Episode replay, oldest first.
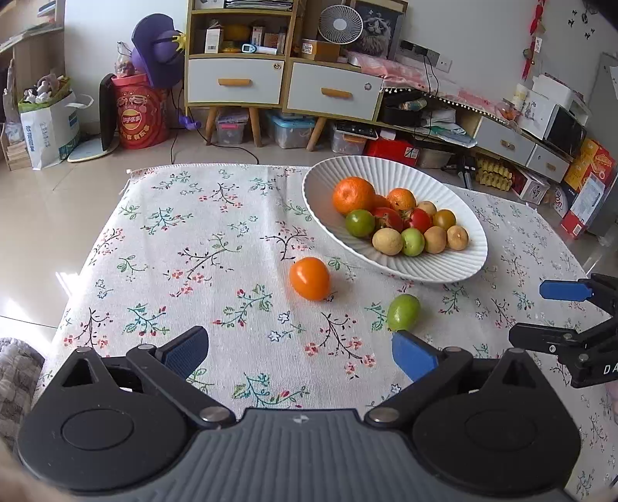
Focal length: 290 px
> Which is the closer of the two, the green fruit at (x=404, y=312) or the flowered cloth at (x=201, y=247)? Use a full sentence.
Checking the green fruit at (x=404, y=312) against the flowered cloth at (x=201, y=247), the one with less depth is the green fruit.
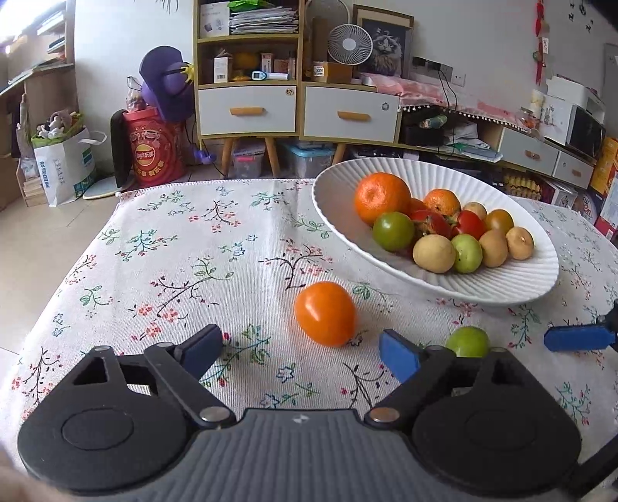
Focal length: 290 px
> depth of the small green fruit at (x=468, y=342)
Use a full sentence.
Relative to the camera, the small green fruit at (x=468, y=342) sits at a depth of 124 millimetres.
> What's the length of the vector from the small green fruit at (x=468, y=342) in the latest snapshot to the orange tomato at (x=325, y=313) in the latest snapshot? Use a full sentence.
The small green fruit at (x=468, y=342) in the latest snapshot and the orange tomato at (x=325, y=313) in the latest snapshot sit about 76 millimetres from each other.
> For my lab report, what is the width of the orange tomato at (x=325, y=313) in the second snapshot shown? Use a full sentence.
The real width of the orange tomato at (x=325, y=313) in the second snapshot shown is roughly 31 millimetres.
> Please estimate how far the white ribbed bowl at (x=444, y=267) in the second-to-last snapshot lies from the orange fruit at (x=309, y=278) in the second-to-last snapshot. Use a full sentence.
The orange fruit at (x=309, y=278) in the second-to-last snapshot lies at a distance from the white ribbed bowl at (x=444, y=267) in the second-to-last snapshot of about 127 millimetres.
